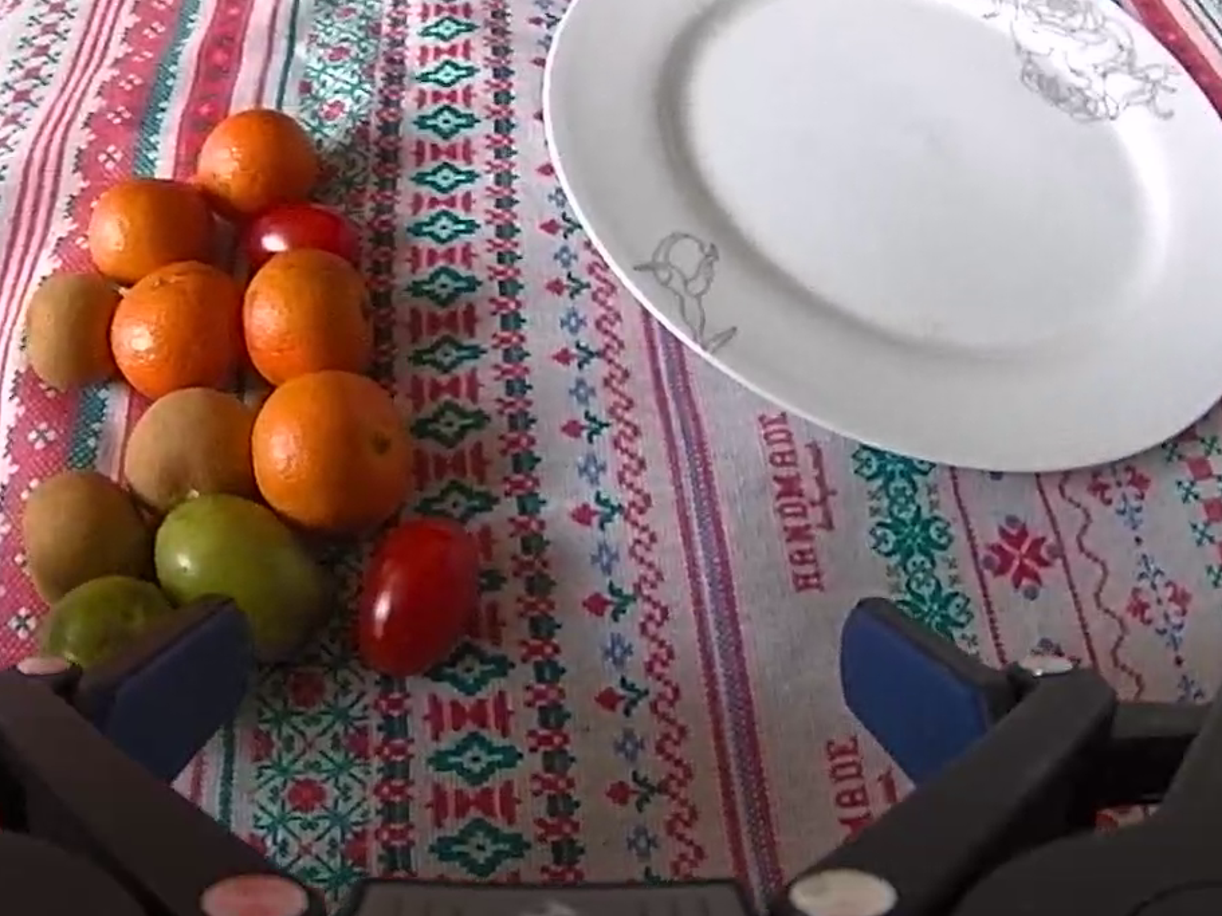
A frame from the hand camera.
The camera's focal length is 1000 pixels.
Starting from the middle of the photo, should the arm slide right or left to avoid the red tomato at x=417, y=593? Right.
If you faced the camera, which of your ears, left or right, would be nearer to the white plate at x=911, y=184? Left.
